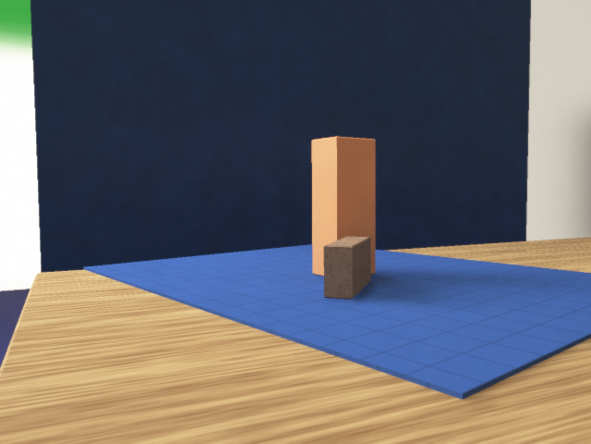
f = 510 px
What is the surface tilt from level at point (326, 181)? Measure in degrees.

90°

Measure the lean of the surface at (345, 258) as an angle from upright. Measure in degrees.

0°

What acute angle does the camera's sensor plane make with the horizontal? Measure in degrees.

86°

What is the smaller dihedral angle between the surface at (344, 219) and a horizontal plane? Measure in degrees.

90°

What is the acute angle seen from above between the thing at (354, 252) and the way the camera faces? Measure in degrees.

18°

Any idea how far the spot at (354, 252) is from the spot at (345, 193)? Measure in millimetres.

85 millimetres

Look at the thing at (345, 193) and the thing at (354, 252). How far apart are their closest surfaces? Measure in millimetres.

8 millimetres

